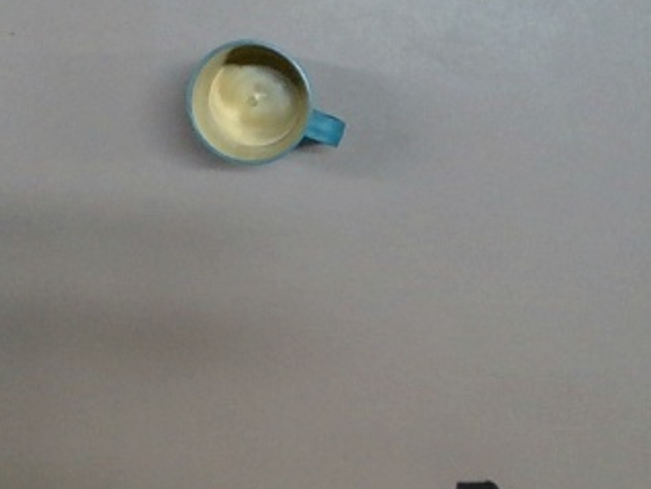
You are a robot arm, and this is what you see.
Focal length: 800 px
distance camera point [647, 25]
Answer:
Roughly 60.5 cm from the viewpoint.
the depth at point [609, 244]?
Answer:
64.0 cm, roughly.
How far off is point [416, 279] from whoever took this picture?
Answer:
64.2 cm, roughly.
Distance between point [467, 183] and point [619, 387] please
Answer:
21.2 cm or so.
Can you tell if point [467, 183] is more than 100 cm away from the camera? Answer yes or no.
Answer:
no
what is distance between point [609, 244] and point [416, 279]
Answer:
approx 15.4 cm
